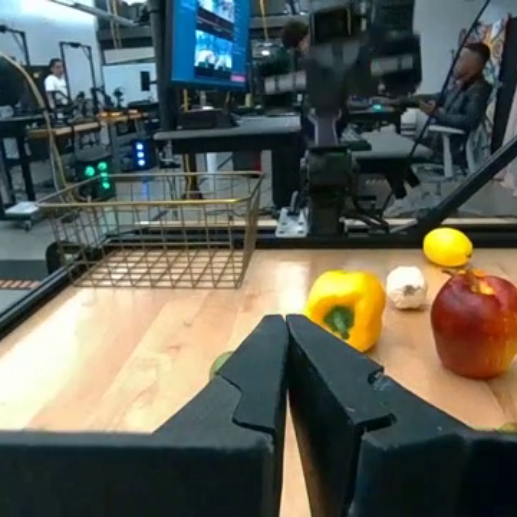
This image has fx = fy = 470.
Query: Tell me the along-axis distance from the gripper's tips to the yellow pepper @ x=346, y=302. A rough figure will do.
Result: 292mm
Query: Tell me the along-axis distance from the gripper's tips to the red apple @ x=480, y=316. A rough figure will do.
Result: 234mm
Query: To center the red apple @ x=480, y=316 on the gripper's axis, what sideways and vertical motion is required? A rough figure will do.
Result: Right 176mm, down 109mm
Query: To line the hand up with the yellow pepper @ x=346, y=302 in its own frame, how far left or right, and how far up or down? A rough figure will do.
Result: Right 83mm, down 123mm
